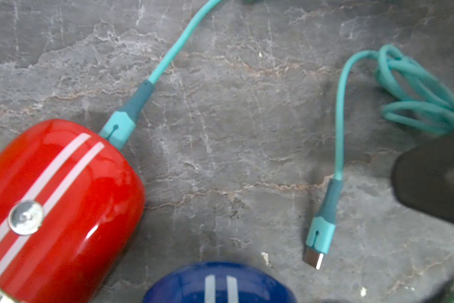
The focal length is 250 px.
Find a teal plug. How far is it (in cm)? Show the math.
Location: (318, 241)
Edges: (311, 265), (337, 180)
Size in pixels = √((337 - 311)² + (265 - 180)²) = 89 px
Actual size ≈ 4.0 cm
Distance from the camera = focal length × actual size / size in pixels = 250 × 4.0 / 89 = 11.2 cm
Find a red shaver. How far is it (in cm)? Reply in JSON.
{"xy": [23, 249], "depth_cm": 8.0}
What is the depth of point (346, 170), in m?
0.133
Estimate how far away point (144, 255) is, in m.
0.115
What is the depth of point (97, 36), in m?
0.132
